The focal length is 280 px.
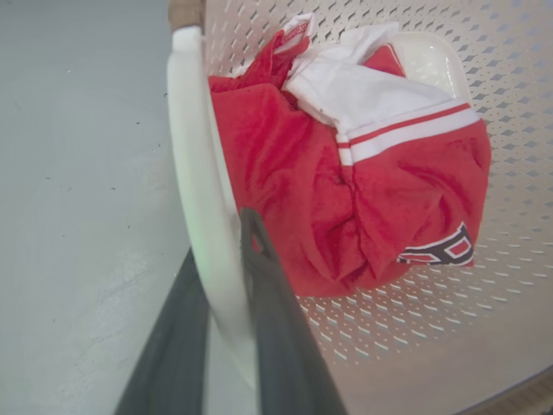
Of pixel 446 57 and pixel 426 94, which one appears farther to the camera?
pixel 446 57

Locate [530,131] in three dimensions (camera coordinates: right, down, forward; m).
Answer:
(0.229, -0.069, 0.272)

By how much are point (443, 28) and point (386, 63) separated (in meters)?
0.079

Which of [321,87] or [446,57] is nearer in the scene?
[321,87]

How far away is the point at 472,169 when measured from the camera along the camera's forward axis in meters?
0.208

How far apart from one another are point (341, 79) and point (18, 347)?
0.313 m

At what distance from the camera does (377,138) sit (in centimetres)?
19.7

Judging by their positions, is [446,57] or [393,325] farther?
[446,57]

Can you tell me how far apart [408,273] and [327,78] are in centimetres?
16.8

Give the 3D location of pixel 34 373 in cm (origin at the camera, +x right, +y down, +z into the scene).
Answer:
(-18.4, 12.9, 19.2)

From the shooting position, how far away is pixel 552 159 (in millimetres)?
265

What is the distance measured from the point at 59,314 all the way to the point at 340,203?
22.3 centimetres

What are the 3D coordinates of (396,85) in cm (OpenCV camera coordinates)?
(8.5, -8.7, 20.9)

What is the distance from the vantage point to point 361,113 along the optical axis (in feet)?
0.659

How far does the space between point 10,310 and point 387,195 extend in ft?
0.932

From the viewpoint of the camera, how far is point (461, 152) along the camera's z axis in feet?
0.677

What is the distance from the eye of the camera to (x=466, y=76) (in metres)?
0.291

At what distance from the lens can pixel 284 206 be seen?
0.196 metres

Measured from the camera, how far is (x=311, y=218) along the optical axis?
0.193 meters

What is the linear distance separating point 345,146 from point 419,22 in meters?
0.152

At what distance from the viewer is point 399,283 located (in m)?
0.237
